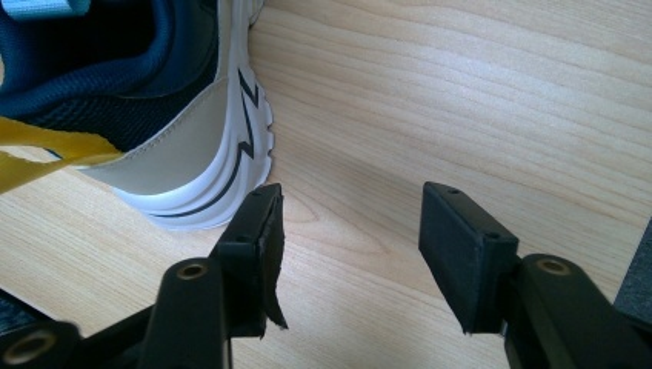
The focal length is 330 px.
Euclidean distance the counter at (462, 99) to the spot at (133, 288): 0.21 metres.
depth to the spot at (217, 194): 0.15 metres.
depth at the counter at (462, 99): 0.17 metres.
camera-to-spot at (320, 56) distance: 0.18 metres.
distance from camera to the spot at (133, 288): 0.19 metres.
